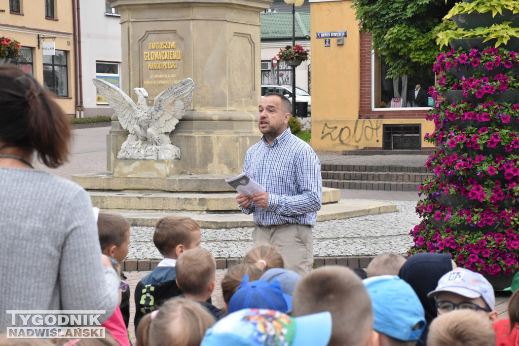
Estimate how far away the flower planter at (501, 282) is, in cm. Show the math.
Edge pixels: (483, 274), (518, 271)
True size ≈ 31.6 cm
Apparent size = √((518 - 483)² + (274 - 271)²) = 35 px
Focal length ≈ 740 px
Depth = focal length × true size / apparent size = 740 × 31.6 / 35 = 668.1 cm
